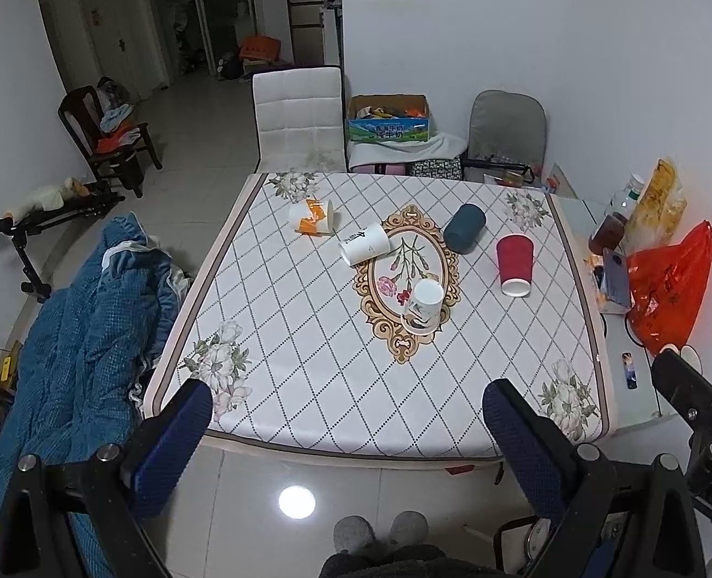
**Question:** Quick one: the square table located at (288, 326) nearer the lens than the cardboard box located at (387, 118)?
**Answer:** yes

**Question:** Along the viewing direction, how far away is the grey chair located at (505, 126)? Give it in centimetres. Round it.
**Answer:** 132

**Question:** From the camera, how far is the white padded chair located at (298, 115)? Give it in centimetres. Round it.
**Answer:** 133

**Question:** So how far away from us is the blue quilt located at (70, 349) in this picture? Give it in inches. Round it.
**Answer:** 34

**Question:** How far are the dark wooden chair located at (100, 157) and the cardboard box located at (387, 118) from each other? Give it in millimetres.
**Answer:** 2051

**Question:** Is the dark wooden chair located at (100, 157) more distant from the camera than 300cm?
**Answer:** no

